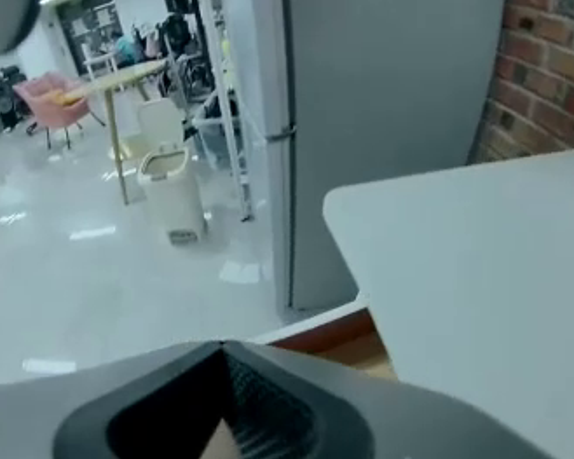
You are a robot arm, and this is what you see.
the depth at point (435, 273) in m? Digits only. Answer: 0.19
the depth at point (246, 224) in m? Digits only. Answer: 1.31
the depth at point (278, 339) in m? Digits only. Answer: 0.33
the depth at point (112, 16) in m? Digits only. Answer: 2.71
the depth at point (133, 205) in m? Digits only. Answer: 1.43
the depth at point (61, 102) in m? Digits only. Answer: 1.89
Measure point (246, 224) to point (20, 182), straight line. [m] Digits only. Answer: 2.41
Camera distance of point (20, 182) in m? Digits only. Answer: 1.71
